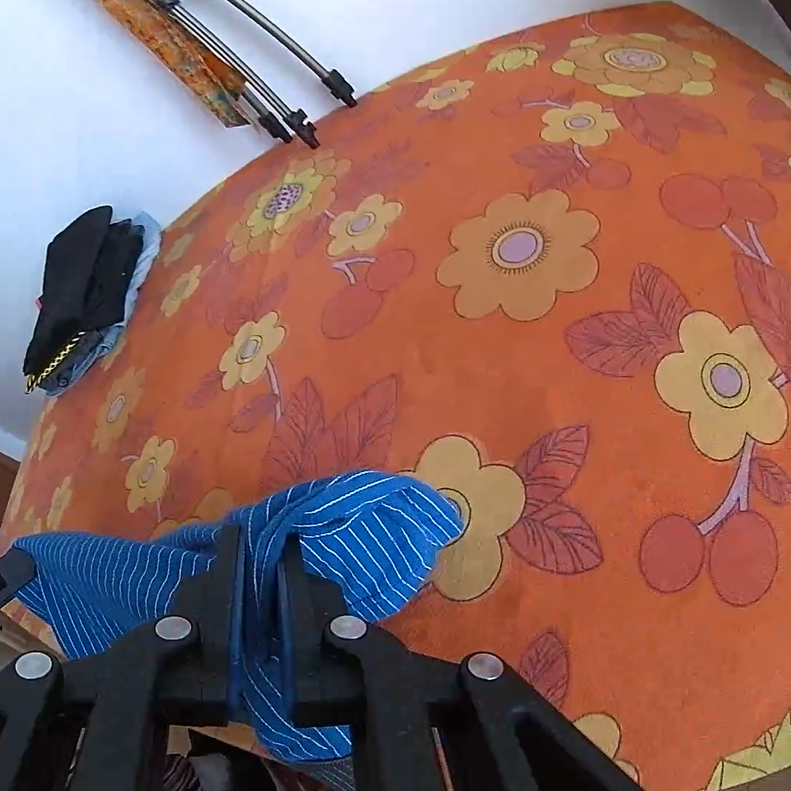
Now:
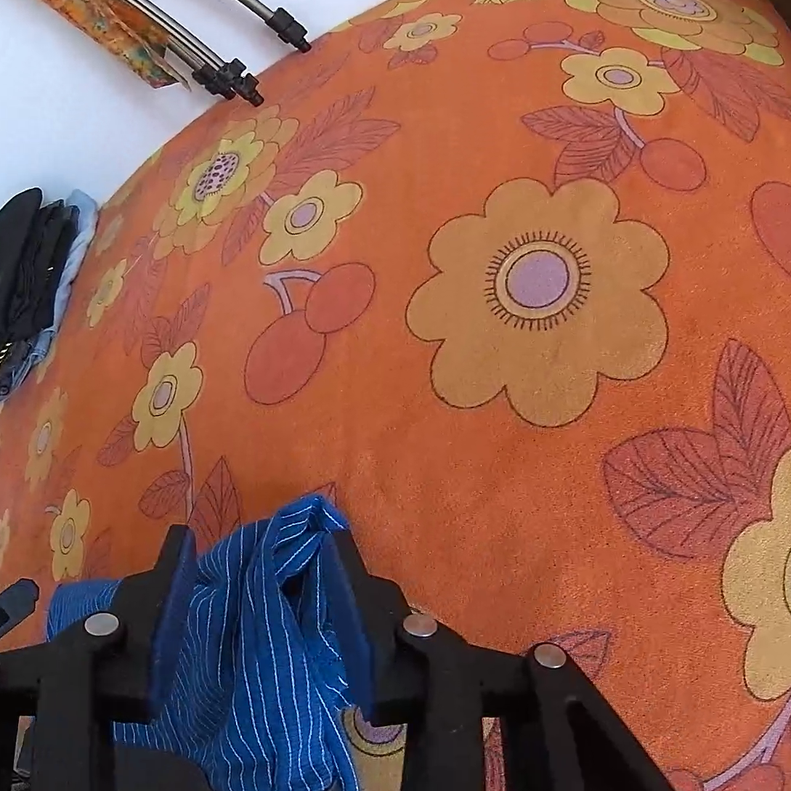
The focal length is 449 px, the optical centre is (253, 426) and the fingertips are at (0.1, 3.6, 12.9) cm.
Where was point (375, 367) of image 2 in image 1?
[417, 306]
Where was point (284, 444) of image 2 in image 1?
[354, 360]
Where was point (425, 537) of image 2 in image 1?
[456, 388]
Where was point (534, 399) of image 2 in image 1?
[518, 308]
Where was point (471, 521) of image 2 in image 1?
[485, 375]
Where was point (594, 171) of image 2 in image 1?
[556, 184]
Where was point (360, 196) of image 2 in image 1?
[402, 209]
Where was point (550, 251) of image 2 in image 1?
[525, 232]
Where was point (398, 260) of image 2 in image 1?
[429, 245]
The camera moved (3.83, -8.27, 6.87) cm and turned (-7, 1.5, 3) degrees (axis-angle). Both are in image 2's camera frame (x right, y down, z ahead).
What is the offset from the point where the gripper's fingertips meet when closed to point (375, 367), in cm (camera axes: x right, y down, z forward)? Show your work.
Same point in image 1: (417, 306)
Lens distortion: too large to triangulate
Depth by eye: about 16.9 cm
Right of the camera: about 4.8 cm
Down from the camera: about -2.3 cm
From the fingertips = (right, down, depth) - fingertips = (4.8, -2.3, 16.9) - (0.1, 3.6, 12.9) = (4.7, -5.9, 4.0) cm
Between the fingers? no
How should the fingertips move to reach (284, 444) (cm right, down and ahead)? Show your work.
Same point in image 1: (354, 360)
Lens distortion: small
Without the rotation = (354, 360) rotated by (7, -1.5, -3) degrees = (339, 298)
Shift in y = 298 - 444 = -146 px
Pixels from centre = 298 - 426 = -128 px
Depth = (focal length * move down - pixels from centre * move ahead) / shift = (449 * (-8.27) - (-128) * 6.87) / (-146) = (-3713.23 - (-879.36)) / (-146) = -2833.87 / (-146) = 19.4 cm
Right of the camera = (x - centre x) * depth / focal length = (284 - 253) * 19.4 / 449 = 1.3 cm
Down from the camera = (y - centre y) * depth / focal length = (444 - 426) * 19.4 / 449 = 0.8 cm
From the fingertips = (right, down, depth) - fingertips = (1.3, 0.8, 19.4) - (0.1, 3.6, 12.9) = (1.2, -2.8, 6.5) cm
Between the fingers? no
